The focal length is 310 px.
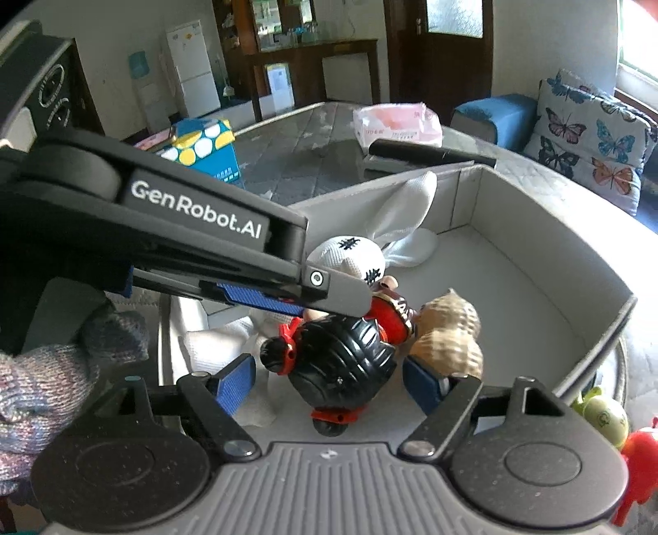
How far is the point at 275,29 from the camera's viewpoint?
2.68m

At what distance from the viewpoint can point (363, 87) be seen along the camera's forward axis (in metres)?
2.17

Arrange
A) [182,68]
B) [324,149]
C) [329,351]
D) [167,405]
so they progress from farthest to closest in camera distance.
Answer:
[182,68], [324,149], [329,351], [167,405]

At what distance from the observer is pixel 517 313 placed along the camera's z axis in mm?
208

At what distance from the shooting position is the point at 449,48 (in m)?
1.54

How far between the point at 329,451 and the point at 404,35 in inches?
101.10

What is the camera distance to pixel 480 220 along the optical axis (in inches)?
10.58

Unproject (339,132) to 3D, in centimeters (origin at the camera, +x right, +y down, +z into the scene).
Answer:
(2.1, -27.2, 49.8)

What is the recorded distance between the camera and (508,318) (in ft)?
0.68

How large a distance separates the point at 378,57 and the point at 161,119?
2959mm

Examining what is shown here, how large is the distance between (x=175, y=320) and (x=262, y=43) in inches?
164.29

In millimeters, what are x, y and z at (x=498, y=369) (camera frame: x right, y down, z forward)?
(116, 57, 181)

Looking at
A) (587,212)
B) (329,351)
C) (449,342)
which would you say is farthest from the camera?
(587,212)

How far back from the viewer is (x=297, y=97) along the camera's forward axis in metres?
2.68

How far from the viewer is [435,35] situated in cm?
155.7

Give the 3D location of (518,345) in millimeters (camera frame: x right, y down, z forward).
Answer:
(139, 43, 190)

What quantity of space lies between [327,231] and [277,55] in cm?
230.5

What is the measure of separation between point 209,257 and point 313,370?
72 mm

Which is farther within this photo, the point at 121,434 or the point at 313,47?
the point at 313,47

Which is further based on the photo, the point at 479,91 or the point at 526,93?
the point at 479,91

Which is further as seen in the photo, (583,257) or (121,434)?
(583,257)

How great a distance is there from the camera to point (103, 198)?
51mm

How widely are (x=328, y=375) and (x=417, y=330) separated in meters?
0.08
